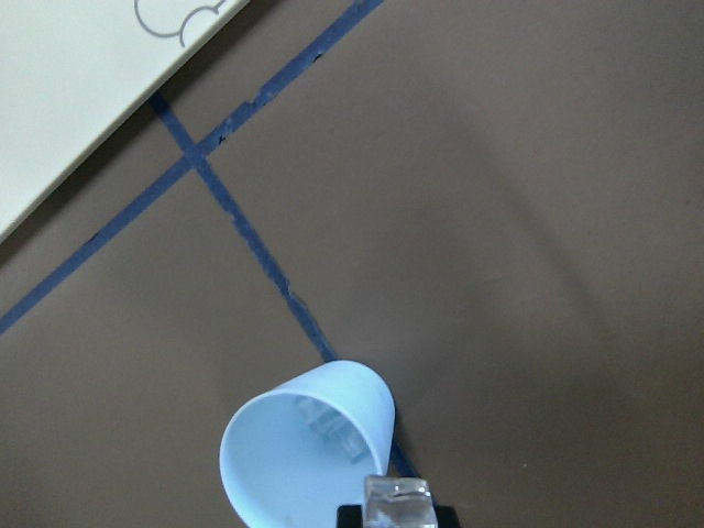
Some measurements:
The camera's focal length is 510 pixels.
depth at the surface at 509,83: 0.264 metres
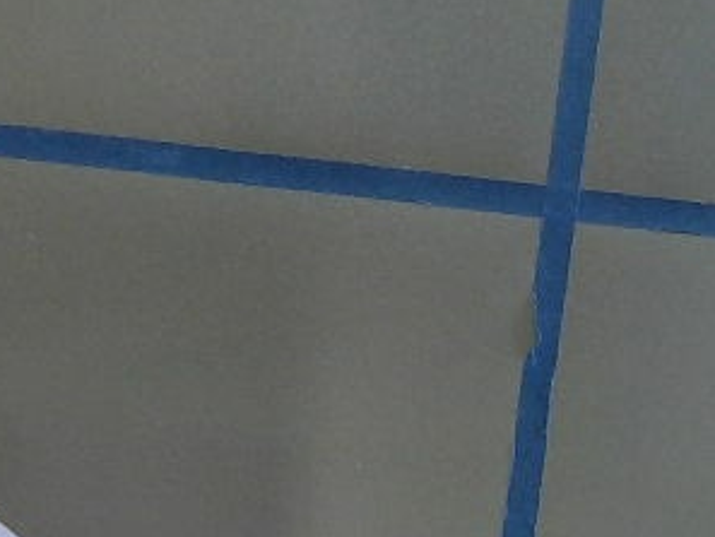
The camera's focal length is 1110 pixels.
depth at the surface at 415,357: 0.339 metres
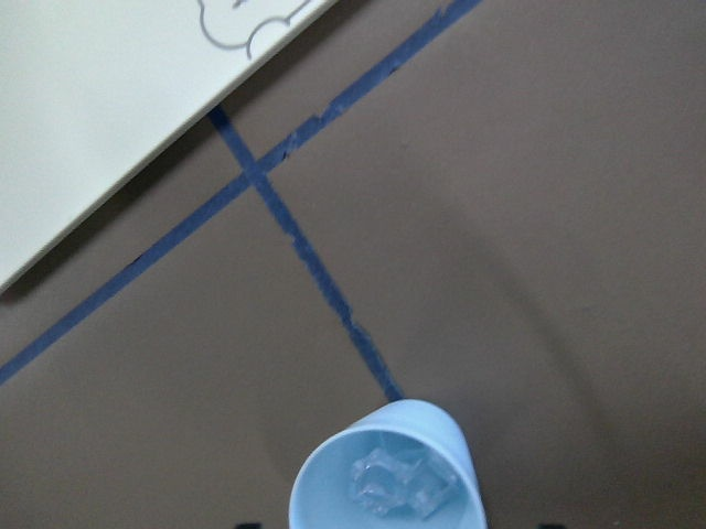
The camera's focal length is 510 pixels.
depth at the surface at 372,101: 0.282 metres
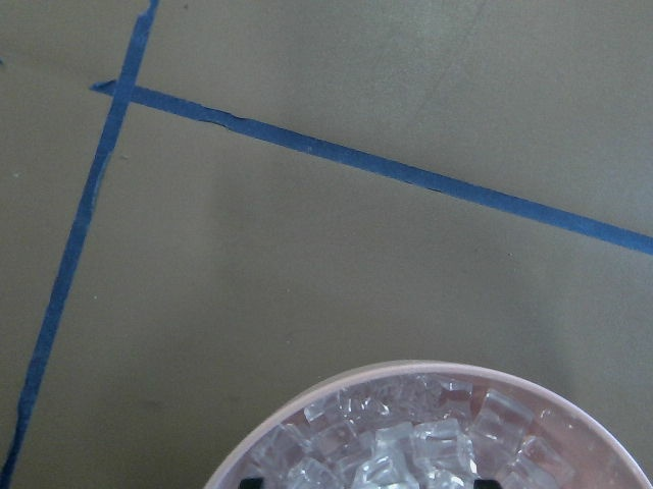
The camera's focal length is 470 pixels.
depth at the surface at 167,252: 0.276 metres
